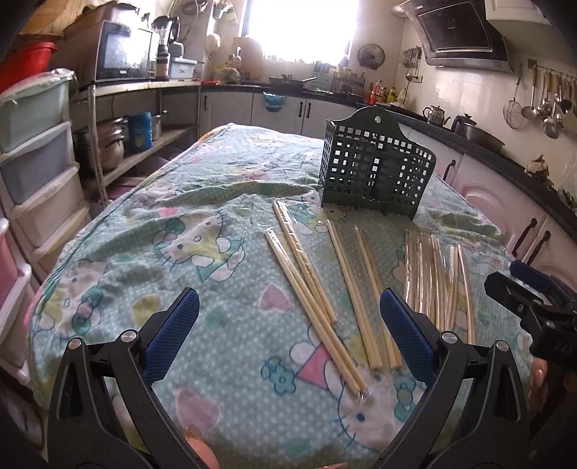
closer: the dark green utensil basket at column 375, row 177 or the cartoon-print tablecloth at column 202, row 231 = The cartoon-print tablecloth
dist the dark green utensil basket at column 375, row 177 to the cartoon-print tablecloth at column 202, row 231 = 25.2 centimeters
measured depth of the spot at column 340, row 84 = 177.3 centimeters
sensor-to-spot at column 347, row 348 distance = 15.2 centimeters
